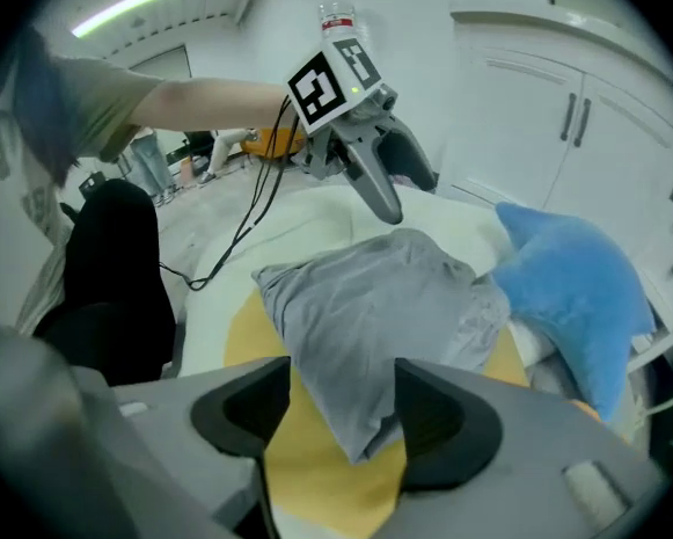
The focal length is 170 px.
> I want to know how far pixel <349, 121> is from pixel <456, 319>. In centimetres, please. Tell me briefly.
It's about 21.0 centimeters.
> Quick one: depth of pixel <285, 135>? In centimetres, please. Tell me briefly.
Approximately 124.9 centimeters.
> Under 9 centimeters from the camera, pixel <349, 121>? Answer yes or no.
no
> Which is further off, pixel <375, 221> or pixel <333, 313>? Tell me briefly.
The more distant is pixel <375, 221>.
> What's the distance from my viewpoint to pixel <290, 332>? In centimetres, please. Tell me briefly.
Its depth is about 15.8 centimeters.
> More than 200 centimeters between the camera and pixel <276, 172>? Answer yes or no.
no
> Camera distance of pixel <456, 319>? In centimetres, please. Tell me briefly.
14.2 centimeters from the camera.
> How much distance lies between pixel <333, 313> and pixel <276, 172>, point to point? In centimetres, please. Tell me briefly.
They're about 171.8 centimeters apart.
